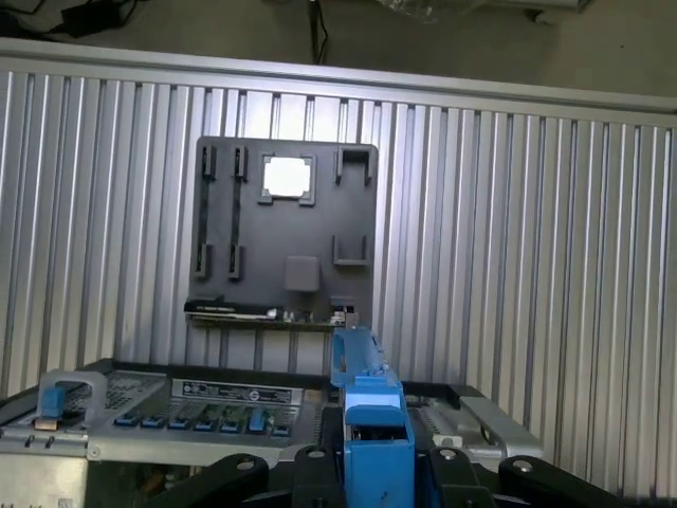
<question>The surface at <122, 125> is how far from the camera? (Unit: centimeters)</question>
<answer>47.0 cm</answer>
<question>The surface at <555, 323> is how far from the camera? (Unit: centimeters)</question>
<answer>48.7 cm</answer>
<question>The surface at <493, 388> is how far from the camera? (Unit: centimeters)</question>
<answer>48.3 cm</answer>
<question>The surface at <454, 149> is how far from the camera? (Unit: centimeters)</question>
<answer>48.9 cm</answer>
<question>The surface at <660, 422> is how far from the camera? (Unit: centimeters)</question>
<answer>49.1 cm</answer>
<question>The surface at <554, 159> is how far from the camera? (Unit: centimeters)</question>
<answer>49.7 cm</answer>
